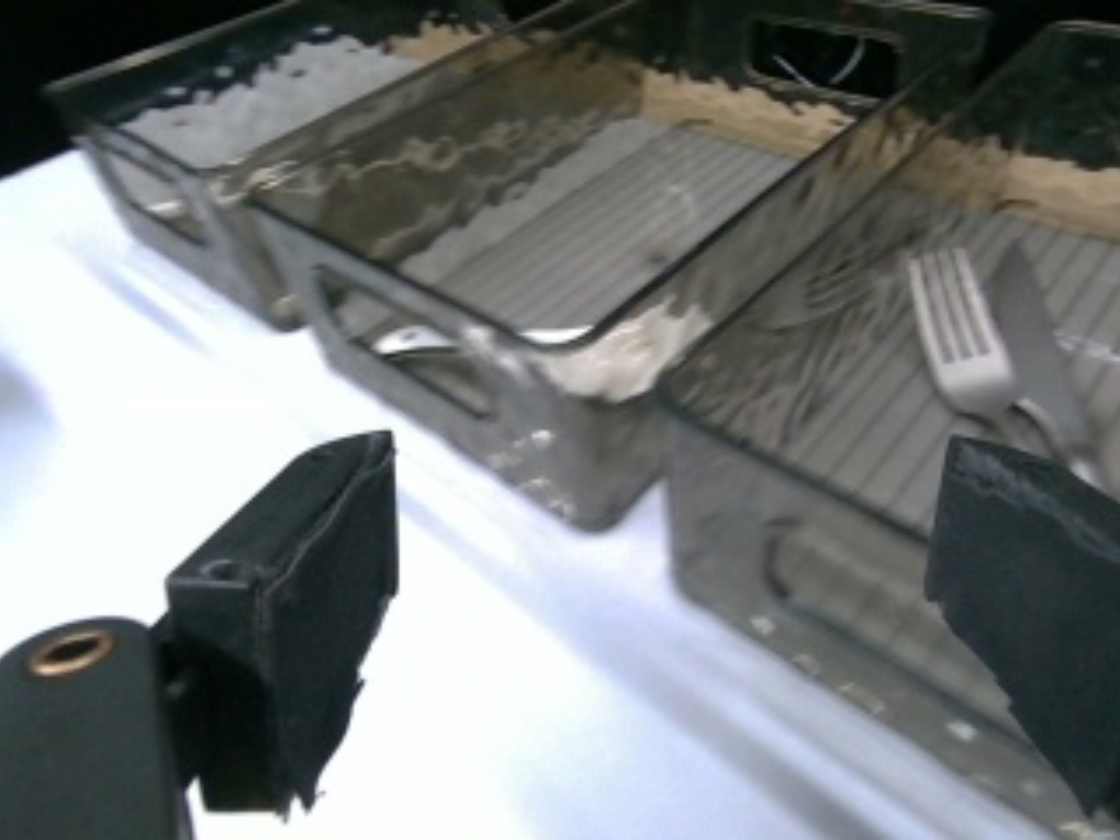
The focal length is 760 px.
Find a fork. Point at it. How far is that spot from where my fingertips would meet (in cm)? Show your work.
Where the fingertips would meet: pixel (647, 464), depth ≈ 11.2 cm
Fork: pixel (967, 358), depth ≈ 25.8 cm
Forward = object depth − fingertip depth = 25.8 − 11.2 = 14.6 cm
Right of the fingertips ≈ 12.1 cm
Down from the fingertips ≈ -2.7 cm
Straight-line distance = √(forward² + right² + down²) = √(14.6² + 12.1² + (-2.7)²) = 19.2 cm
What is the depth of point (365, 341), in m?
0.264
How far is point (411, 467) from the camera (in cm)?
26.5
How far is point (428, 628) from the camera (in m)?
0.219
